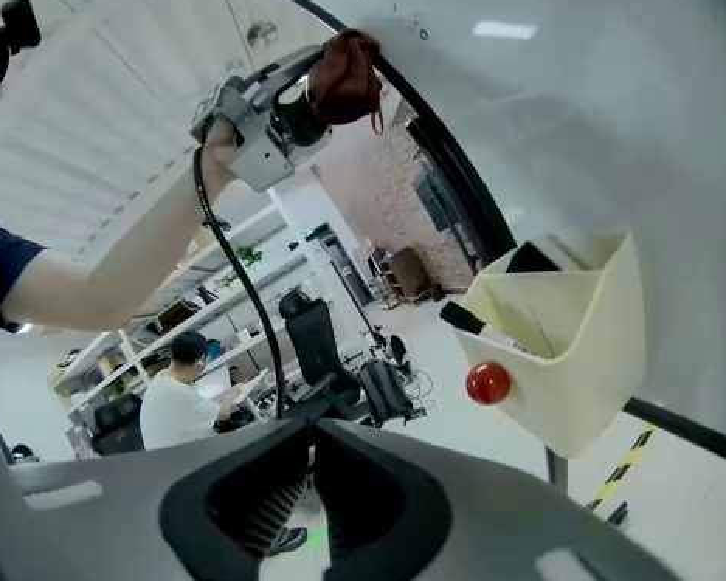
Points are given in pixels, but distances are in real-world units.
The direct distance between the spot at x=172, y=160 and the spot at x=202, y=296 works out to 4.9 ft.
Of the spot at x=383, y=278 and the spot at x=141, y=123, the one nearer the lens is the spot at x=141, y=123.
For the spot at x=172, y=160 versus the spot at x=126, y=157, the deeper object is the spot at x=172, y=160.
